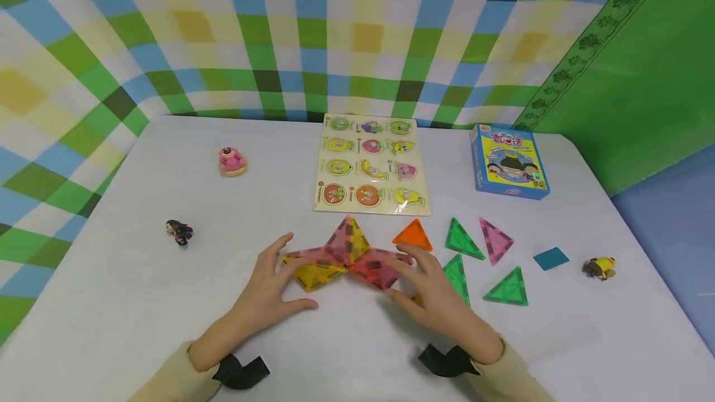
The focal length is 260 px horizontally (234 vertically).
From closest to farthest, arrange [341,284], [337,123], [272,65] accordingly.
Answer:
[341,284]
[272,65]
[337,123]

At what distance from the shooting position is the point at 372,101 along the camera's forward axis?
0.608 m

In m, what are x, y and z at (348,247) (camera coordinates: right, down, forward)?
(-0.007, 0.078, 0.405)

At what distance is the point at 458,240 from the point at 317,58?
480 millimetres

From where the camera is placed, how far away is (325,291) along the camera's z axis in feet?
1.327

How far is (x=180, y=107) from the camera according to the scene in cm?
60.4

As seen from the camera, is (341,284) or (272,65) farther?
(272,65)

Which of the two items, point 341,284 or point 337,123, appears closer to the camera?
point 341,284

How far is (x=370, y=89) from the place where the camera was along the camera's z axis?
1.868ft

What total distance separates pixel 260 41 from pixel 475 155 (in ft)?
1.666

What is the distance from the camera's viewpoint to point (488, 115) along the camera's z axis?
2.078 feet

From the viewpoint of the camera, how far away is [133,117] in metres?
0.552

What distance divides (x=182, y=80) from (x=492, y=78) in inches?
25.72

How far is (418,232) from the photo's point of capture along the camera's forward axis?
475 mm

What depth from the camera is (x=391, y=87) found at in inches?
22.03

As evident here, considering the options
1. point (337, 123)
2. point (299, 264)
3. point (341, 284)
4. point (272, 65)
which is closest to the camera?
point (299, 264)

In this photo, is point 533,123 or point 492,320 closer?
point 492,320

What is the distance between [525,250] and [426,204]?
195 mm

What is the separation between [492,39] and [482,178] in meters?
0.278

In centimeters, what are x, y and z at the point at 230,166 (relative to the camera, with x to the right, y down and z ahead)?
(-23.2, -7.6, 49.8)

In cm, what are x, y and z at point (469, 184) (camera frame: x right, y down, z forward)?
(24.2, -4.1, 54.2)

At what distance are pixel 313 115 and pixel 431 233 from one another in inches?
16.82

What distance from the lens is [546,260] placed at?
455mm
